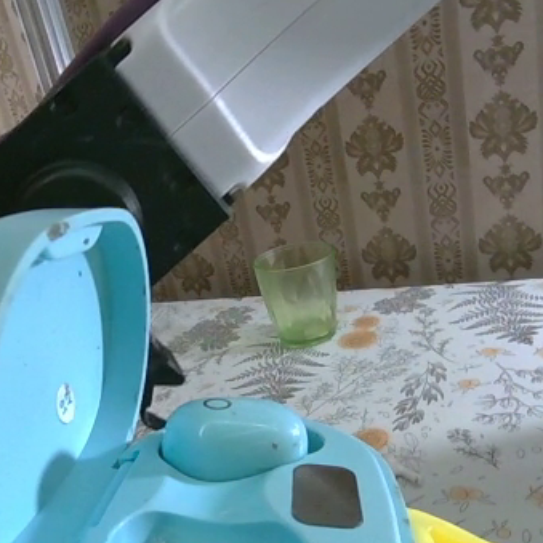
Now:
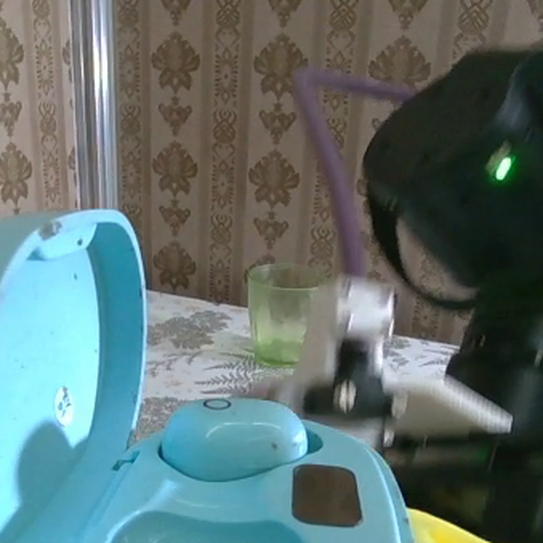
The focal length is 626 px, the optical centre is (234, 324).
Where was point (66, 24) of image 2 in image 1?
[32, 70]
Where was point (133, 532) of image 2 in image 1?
moved
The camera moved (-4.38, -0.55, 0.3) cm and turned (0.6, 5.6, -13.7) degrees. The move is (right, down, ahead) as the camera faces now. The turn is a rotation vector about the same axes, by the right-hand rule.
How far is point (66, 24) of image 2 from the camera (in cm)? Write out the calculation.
Same point in image 1: (32, 70)
Lens distortion: small
Without the rotation = (32, 70) rotated by (-0.6, -5.6, 13.7) degrees = (32, 20)
Shift in x = 32 - 66 = -34 px
Pixels from centre = 32 - 234 = -202 px
Depth = (focal length * move right - pixels from centre * move ahead) / shift = (626 * (-4.38) - (-202) * 0.3) / (-34) = (-2741.88 - (-60.6)) / (-34) = -2681.28 / (-34) = 78.9 cm
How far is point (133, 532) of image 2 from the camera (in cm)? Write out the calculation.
Same point in image 1: it moved, so can't triangulate
Depth: about 7.6 cm
